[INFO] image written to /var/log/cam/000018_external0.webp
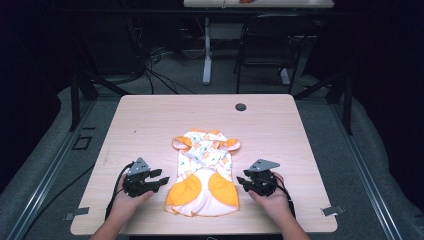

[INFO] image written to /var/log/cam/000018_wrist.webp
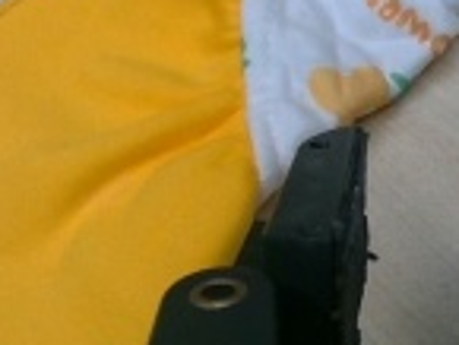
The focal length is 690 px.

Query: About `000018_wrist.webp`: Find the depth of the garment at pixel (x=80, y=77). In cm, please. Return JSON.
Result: {"value_cm": 16}
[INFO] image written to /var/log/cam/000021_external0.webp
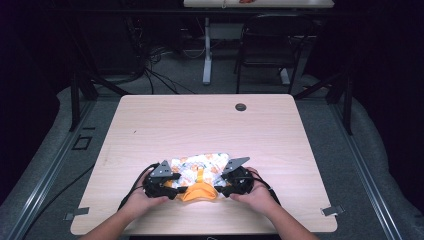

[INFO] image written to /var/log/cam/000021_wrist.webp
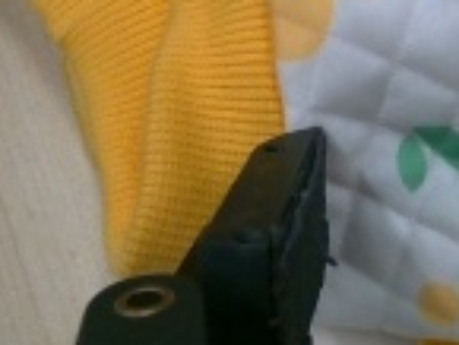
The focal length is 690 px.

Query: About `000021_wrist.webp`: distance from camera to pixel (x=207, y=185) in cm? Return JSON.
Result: {"value_cm": 10}
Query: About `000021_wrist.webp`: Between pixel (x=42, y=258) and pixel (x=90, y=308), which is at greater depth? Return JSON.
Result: {"value": "pixel (x=42, y=258)"}
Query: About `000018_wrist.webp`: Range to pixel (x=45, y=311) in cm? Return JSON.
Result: {"value_cm": 13}
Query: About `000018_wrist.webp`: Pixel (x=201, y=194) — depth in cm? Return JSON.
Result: {"value_cm": 13}
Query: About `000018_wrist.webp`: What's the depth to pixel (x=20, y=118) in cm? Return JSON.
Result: {"value_cm": 15}
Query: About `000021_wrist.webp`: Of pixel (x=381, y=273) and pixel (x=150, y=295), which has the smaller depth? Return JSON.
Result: {"value": "pixel (x=150, y=295)"}
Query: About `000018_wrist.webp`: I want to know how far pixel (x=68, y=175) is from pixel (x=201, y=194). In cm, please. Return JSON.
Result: {"value_cm": 3}
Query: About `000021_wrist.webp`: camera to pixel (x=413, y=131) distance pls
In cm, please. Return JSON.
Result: {"value_cm": 9}
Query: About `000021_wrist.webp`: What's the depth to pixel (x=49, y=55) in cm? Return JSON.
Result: {"value_cm": 16}
